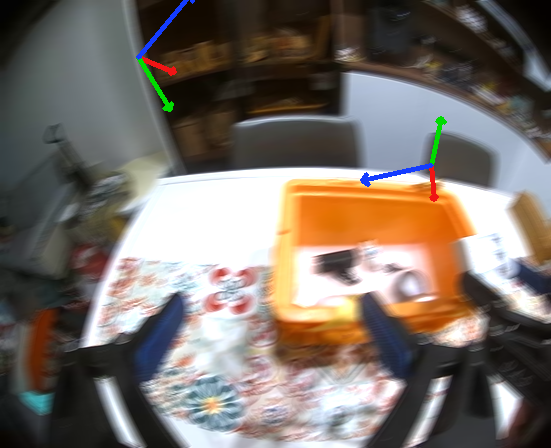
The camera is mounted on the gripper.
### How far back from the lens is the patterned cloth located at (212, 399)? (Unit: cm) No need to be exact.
24 centimetres

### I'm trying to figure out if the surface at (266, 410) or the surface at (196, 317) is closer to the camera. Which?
the surface at (266, 410)

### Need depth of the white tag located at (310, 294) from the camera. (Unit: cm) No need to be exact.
29 centimetres

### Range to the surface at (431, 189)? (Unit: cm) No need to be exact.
26 centimetres

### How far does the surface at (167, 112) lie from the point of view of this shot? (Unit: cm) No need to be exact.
85 centimetres

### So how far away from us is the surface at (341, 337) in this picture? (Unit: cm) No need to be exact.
27 centimetres

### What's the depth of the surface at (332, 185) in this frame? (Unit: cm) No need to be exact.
28 centimetres

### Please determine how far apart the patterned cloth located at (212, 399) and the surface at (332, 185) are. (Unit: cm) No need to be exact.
36 centimetres

